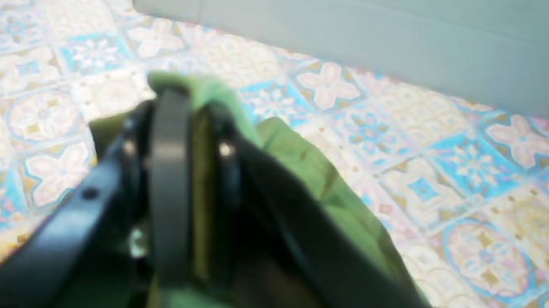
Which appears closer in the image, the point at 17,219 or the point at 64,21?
the point at 17,219

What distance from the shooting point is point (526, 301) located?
1.514 ft

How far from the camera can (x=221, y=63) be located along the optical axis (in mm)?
564

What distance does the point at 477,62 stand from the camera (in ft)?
2.01

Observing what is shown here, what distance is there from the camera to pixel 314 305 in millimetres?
64

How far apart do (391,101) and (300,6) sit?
16.4 centimetres

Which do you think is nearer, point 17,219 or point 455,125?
point 17,219

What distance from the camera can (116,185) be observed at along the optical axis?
83 mm

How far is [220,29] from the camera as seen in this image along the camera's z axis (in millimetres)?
615

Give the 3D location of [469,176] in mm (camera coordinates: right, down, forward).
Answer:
(209, 25, 548)

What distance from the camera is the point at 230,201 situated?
0.308 ft

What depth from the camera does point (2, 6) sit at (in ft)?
1.74

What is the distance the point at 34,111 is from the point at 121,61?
127 mm

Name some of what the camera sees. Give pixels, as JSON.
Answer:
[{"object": "t-shirt", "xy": [317, 174]}]

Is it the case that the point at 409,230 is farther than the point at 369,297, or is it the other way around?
the point at 409,230

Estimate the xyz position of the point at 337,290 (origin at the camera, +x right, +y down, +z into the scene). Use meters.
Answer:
(0.008, 0.018, 0.064)

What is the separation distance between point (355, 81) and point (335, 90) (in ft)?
0.13

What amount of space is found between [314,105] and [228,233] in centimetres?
47.1
